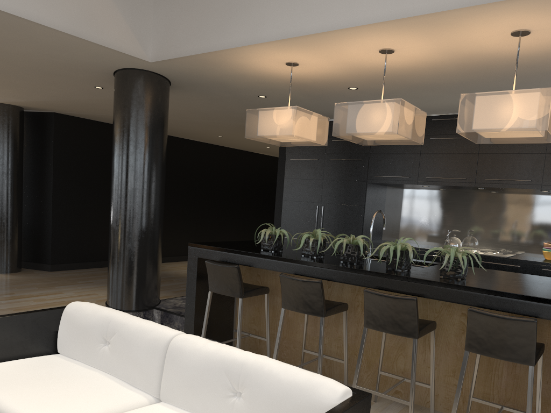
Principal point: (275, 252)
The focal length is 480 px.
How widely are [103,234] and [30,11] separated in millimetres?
5838

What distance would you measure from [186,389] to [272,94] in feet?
13.7

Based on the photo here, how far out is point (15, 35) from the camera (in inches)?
158

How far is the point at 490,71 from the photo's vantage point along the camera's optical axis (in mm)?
4065

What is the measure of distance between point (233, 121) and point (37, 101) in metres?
2.95

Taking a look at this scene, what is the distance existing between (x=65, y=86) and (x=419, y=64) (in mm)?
4295

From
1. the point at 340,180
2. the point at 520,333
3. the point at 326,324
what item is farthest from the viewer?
the point at 340,180

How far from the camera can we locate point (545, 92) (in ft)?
9.41

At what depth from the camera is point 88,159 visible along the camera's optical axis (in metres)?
8.65

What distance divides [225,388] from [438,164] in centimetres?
485

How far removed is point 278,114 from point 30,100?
194 inches

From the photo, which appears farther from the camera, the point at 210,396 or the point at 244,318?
the point at 244,318

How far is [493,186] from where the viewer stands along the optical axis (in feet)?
18.6

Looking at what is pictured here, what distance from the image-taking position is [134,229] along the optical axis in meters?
5.01

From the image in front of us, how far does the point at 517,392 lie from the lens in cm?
329

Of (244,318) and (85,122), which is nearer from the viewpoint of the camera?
(244,318)

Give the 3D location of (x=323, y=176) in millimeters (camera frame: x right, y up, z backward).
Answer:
(712, 1115, -7025)

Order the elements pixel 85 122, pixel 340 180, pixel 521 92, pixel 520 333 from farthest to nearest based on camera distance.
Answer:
pixel 85 122 → pixel 340 180 → pixel 521 92 → pixel 520 333

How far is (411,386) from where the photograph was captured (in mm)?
3074

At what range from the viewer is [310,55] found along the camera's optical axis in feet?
13.1

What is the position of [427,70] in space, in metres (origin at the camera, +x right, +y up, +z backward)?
(1.34, 1.60, -4.18)

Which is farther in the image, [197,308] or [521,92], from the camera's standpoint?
[197,308]

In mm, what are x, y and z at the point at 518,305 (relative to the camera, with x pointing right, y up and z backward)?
(1402, -310, -2736)
